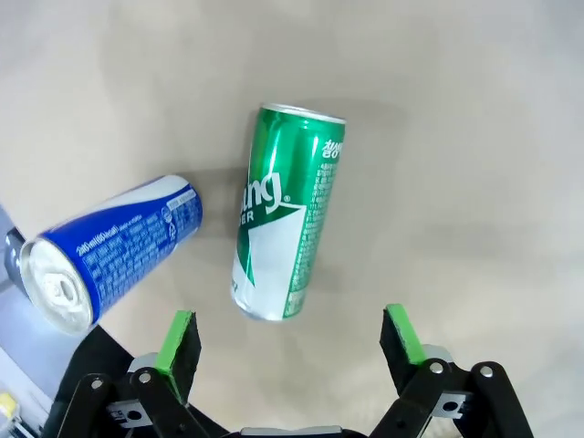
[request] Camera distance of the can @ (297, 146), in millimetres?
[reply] 168
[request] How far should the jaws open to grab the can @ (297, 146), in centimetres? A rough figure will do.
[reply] 5
